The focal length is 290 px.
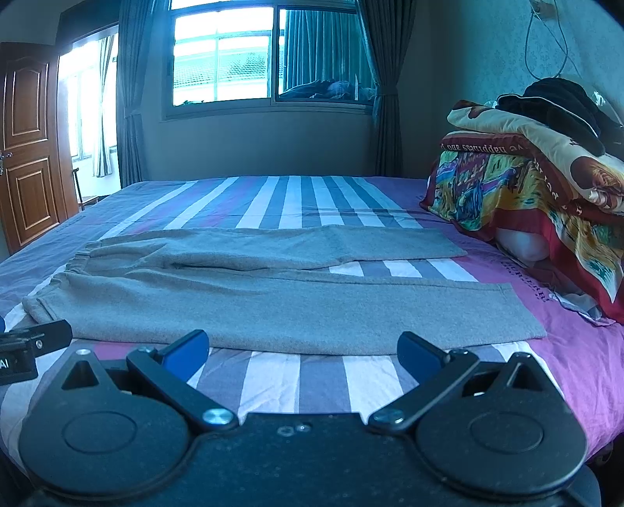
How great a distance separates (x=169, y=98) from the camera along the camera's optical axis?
169.9 centimetres

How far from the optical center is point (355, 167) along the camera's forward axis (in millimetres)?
2037

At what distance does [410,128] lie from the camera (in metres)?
1.865

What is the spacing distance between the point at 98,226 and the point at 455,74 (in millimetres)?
2195

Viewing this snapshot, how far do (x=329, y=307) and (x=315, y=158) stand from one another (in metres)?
1.832

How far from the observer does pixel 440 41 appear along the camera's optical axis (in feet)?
4.769

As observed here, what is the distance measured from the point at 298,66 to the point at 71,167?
2140 mm

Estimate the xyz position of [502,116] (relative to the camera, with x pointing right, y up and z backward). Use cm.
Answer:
(47.6, 36.2, -48.9)

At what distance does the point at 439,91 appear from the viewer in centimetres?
165.9

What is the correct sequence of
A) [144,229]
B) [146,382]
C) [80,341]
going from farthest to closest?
[144,229] > [80,341] > [146,382]

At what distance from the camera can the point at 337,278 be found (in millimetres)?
421

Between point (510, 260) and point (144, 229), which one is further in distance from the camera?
point (144, 229)

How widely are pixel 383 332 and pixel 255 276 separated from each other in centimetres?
20.1

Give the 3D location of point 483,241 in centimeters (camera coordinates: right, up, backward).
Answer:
(45.0, 6.9, -60.9)

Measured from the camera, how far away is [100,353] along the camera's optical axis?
10.11 inches

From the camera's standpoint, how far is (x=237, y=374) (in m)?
0.259

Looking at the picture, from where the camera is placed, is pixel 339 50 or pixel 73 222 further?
pixel 339 50

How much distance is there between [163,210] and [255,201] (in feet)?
0.998

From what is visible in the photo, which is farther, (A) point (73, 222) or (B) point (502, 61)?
(B) point (502, 61)

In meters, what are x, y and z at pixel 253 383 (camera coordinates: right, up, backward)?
(-0.043, -0.105, -0.251)

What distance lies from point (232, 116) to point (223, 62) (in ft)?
1.871

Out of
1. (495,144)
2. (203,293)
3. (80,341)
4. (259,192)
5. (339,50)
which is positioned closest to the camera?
(80,341)

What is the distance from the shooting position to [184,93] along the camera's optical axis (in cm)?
184.0
